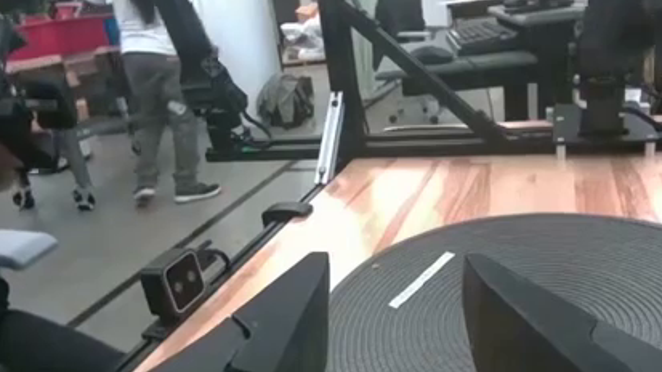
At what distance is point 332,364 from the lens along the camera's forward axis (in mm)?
373

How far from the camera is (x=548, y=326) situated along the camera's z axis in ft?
0.24

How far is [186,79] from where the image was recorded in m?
0.89

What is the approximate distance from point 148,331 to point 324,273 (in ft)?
1.33

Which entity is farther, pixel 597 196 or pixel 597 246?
pixel 597 196

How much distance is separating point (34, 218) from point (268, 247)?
3.48 m

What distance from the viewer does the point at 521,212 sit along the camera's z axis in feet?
1.85

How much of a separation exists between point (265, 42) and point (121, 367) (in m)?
4.94

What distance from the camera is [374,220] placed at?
1.995ft

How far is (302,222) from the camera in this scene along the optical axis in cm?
63.9

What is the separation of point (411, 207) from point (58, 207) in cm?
361.4

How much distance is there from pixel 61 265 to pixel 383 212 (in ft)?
8.40

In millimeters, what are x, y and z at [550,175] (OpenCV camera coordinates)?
(279, -13, 651)

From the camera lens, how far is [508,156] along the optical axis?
75.0cm

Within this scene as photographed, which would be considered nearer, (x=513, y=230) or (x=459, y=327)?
(x=459, y=327)

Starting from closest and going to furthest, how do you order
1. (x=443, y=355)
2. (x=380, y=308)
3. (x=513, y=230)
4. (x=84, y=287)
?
(x=443, y=355), (x=380, y=308), (x=513, y=230), (x=84, y=287)

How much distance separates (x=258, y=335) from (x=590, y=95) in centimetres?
74.3

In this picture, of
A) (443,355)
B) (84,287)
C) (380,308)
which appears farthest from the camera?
(84,287)

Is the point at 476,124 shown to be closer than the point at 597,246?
No

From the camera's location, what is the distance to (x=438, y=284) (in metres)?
0.45

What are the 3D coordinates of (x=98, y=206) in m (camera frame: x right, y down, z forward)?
(-1.554, 0.134, 3.552)

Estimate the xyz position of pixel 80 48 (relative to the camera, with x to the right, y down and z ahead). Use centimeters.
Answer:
(-169.2, -93.0, 358.3)

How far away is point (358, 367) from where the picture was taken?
366 mm
